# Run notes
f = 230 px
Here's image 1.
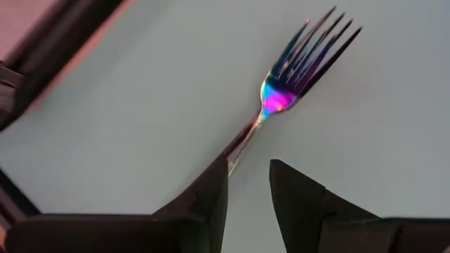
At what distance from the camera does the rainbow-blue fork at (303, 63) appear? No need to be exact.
I'd estimate 0.15 meters.
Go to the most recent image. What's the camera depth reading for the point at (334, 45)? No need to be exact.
Close to 0.15 meters.
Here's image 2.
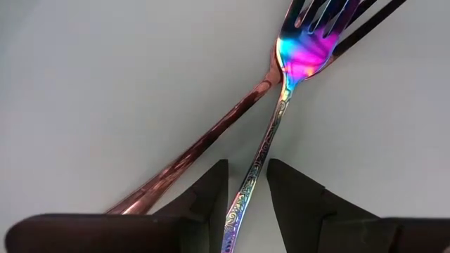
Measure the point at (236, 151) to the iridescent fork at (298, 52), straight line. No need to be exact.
0.05 meters or so.
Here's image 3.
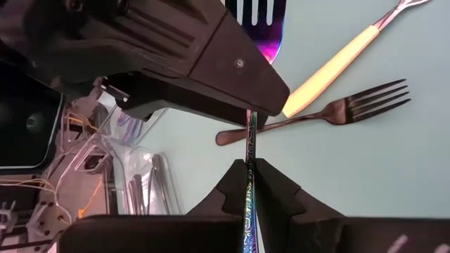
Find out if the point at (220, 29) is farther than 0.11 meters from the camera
No.
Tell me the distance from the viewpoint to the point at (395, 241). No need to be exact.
Looks like 0.04 meters.
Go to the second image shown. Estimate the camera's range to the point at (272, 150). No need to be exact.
I'd estimate 0.11 meters.
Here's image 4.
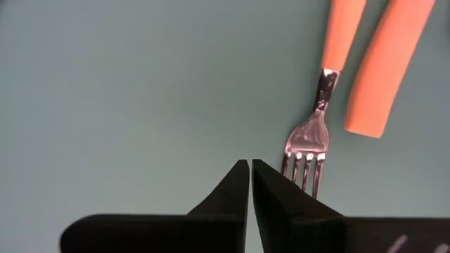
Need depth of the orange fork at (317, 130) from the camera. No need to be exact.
0.13 meters.
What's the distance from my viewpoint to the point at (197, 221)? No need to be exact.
That's 0.03 meters.
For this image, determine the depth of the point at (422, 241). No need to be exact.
0.04 meters, roughly.
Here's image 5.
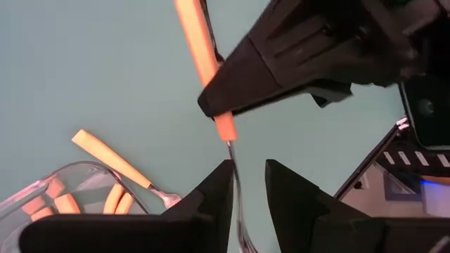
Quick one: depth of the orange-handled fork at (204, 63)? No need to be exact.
It's about 0.10 meters away.
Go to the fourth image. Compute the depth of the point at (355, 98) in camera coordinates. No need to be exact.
Estimated at 0.12 meters.
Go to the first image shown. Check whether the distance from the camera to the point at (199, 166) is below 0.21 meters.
Yes.
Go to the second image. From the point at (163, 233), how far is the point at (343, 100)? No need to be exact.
Roughly 0.10 meters in a straight line.
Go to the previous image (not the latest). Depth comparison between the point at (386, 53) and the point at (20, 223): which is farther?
The point at (20, 223) is deeper.
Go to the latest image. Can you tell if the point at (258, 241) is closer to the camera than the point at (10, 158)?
No.
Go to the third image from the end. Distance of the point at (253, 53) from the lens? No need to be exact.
I'd estimate 0.09 meters.
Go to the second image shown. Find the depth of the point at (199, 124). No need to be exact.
About 0.11 meters.
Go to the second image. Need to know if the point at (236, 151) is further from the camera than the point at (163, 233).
Yes.
